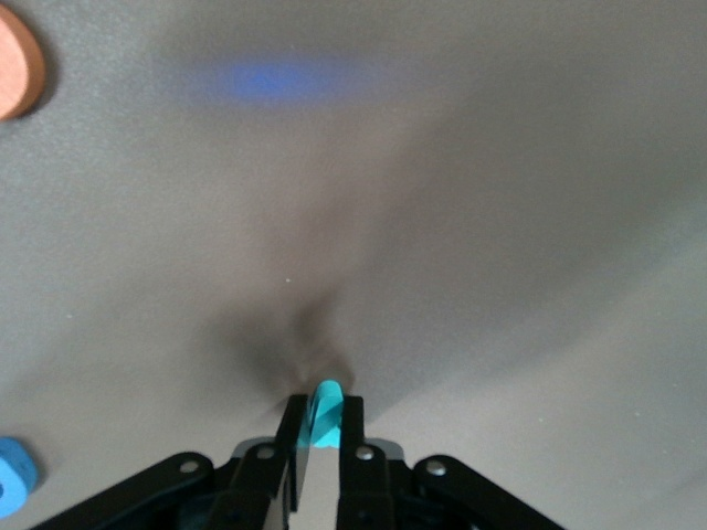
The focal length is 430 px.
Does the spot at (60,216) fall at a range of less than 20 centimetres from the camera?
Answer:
Yes
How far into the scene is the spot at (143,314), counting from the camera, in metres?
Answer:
0.132 metres
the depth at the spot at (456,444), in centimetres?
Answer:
18.2 centimetres
